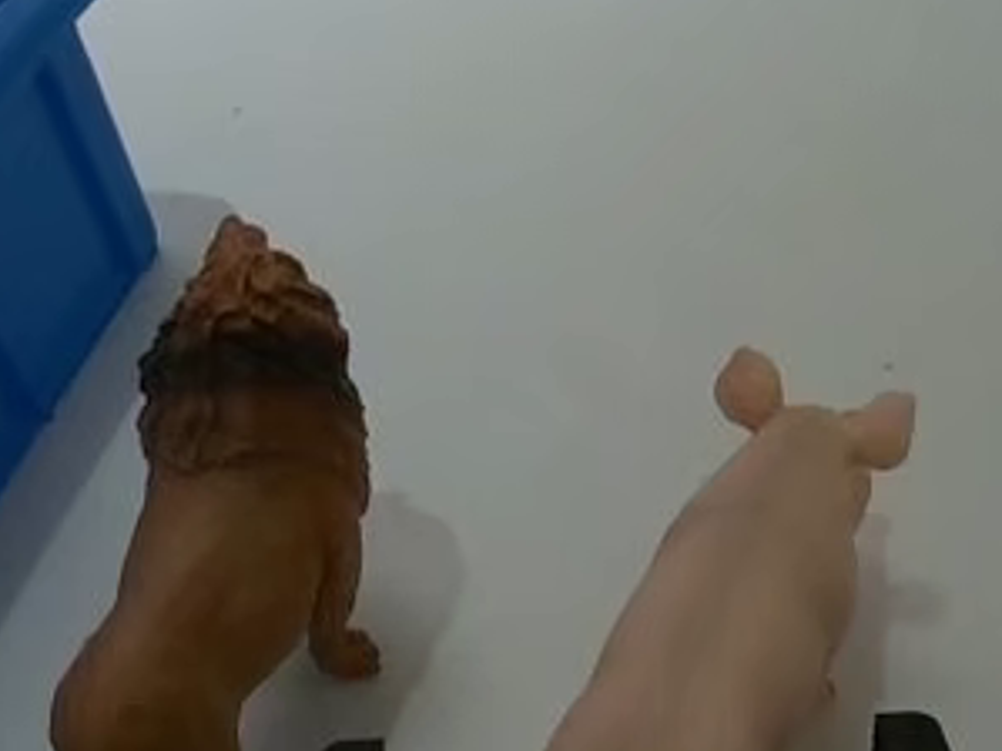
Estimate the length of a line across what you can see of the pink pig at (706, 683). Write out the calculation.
True span ≈ 3.0 cm
Opposite edges: (604, 650), (818, 719)
Span in pixels = √((818 − 604)² + (719 − 650)²) = 225 px
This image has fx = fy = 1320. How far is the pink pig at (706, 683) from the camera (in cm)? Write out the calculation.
Depth = focal length × true span ÷ span in pixels = 1320 × 3.0 ÷ 225 = 17.6 cm
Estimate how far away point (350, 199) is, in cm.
31.6
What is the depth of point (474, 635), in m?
0.230
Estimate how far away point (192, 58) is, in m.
0.367
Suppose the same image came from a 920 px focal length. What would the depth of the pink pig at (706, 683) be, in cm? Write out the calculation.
Depth = focal length × true span ÷ span in pixels = 920 × 3.0 ÷ 225 = 12.3 cm
